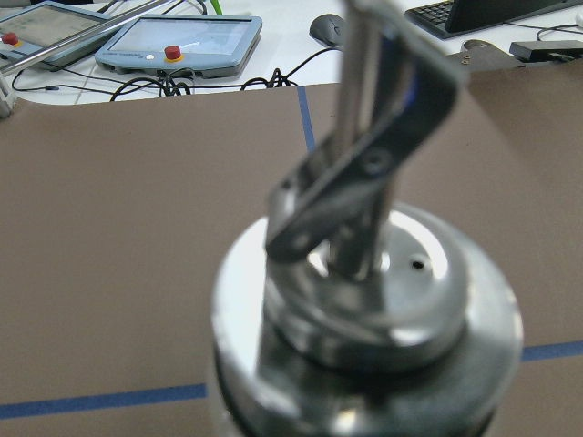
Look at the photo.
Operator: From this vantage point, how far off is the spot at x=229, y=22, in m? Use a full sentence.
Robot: The spot at x=229, y=22 lies at roughly 0.905 m from the camera.
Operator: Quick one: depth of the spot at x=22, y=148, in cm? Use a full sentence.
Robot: The range from the camera to the spot at x=22, y=148 is 49.2 cm.
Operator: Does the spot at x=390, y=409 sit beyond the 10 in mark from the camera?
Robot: no
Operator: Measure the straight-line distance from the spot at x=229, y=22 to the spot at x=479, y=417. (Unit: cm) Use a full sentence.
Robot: The straight-line distance between the spot at x=229, y=22 and the spot at x=479, y=417 is 93.2 cm.
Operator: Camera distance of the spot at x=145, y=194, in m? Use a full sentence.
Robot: From the lens, the spot at x=145, y=194 is about 0.432 m away.
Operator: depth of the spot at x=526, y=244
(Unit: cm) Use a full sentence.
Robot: The camera is separated from the spot at x=526, y=244 by 37.0 cm.
